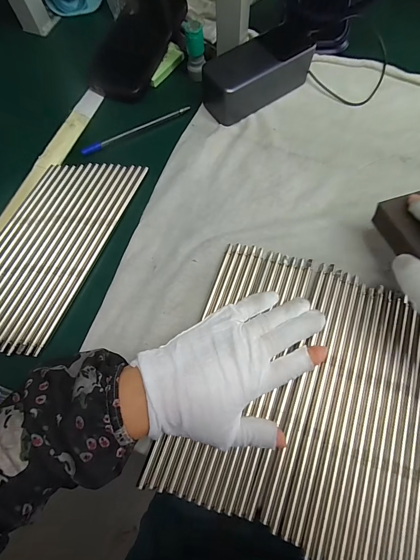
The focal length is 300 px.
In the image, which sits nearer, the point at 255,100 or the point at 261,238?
the point at 261,238

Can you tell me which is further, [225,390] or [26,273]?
[26,273]

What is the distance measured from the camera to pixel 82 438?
0.655 feet

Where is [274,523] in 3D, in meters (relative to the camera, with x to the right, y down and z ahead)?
(0.049, 0.186, 0.230)

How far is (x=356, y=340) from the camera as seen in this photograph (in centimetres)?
27.4

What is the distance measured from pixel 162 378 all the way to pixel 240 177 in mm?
234

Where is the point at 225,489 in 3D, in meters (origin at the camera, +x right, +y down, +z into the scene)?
(0.012, 0.166, 0.239)

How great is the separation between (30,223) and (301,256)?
29.0 centimetres

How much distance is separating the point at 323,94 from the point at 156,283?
31.9 cm

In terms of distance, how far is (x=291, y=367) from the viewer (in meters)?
0.250

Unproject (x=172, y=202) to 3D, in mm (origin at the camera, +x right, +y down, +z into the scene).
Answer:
(-41, -85, 330)

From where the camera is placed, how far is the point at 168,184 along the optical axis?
13.25 inches

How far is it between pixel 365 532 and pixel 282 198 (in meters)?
0.299

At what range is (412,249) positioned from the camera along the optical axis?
233 mm

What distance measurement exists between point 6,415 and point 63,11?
567 mm

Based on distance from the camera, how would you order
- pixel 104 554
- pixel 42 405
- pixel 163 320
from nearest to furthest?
pixel 42 405
pixel 163 320
pixel 104 554

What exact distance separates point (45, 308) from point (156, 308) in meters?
0.109

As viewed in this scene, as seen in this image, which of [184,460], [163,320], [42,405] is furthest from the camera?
[163,320]

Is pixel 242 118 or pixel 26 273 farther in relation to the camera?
pixel 242 118

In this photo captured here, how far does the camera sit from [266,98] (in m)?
0.375

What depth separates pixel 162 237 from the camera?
0.318 meters

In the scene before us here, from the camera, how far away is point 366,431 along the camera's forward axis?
0.249 metres

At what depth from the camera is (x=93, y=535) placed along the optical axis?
2.287 feet
